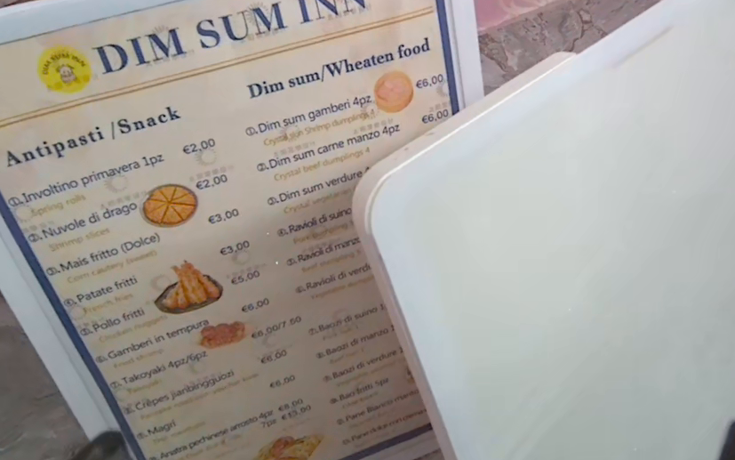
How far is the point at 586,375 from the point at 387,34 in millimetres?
153

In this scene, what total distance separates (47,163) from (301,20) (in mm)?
117

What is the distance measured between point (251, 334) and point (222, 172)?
92 mm

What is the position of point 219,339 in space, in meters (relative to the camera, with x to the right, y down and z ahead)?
(-0.074, 0.048, 0.327)

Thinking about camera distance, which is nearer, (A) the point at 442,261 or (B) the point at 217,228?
(A) the point at 442,261

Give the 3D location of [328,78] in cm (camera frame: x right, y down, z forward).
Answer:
(-1.7, -6.4, 26.3)

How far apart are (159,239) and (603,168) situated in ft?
0.650

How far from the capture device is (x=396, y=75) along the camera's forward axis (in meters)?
0.269

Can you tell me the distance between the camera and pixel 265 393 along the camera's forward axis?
0.355 m

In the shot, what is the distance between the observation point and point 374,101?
0.901ft

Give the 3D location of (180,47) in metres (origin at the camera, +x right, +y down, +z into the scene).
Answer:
(-0.076, -0.071, 0.244)

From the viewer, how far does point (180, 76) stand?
0.822 feet

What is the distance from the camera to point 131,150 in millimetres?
264

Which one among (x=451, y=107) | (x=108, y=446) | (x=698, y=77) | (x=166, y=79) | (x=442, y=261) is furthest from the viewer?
(x=451, y=107)

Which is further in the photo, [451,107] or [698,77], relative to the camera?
[451,107]

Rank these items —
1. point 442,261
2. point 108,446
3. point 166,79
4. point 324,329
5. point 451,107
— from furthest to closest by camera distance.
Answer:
point 324,329 > point 451,107 > point 166,79 > point 442,261 > point 108,446

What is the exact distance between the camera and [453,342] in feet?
0.601

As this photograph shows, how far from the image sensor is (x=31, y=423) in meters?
0.481

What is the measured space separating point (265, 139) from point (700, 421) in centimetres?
22.8

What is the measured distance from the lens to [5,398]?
498 millimetres

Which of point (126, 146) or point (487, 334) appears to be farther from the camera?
point (126, 146)

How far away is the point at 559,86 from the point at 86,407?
0.276m

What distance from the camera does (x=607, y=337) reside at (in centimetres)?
22.0
